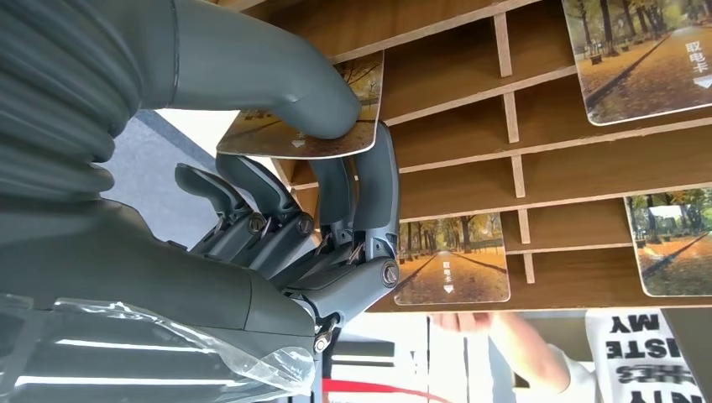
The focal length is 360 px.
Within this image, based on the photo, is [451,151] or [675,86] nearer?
[675,86]

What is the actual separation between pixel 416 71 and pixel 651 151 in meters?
0.093

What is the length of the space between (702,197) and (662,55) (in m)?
0.068

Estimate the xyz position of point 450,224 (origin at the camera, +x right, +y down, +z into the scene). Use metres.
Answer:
(0.047, 0.009, 0.177)

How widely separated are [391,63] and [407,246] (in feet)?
0.287

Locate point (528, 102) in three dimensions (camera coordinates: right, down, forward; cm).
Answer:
(6.9, -4.1, 14.3)

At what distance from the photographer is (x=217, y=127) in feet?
0.988

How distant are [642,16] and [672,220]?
0.079 meters

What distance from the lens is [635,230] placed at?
0.144 metres

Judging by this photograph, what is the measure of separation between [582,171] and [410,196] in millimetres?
71

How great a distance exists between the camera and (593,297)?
0.533 feet

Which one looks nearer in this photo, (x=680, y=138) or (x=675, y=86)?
(x=675, y=86)

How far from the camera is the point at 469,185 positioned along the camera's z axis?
16.1cm

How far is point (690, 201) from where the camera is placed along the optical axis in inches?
5.40

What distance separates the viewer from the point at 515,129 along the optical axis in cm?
13.4

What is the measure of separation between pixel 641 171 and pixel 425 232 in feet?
0.295

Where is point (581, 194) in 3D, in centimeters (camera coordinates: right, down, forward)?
(8.7, -0.4, 13.8)

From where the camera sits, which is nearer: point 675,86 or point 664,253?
point 675,86

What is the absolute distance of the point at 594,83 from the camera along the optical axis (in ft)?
0.358

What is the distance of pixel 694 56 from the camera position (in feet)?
0.324

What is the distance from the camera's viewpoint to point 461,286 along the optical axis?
0.169 meters
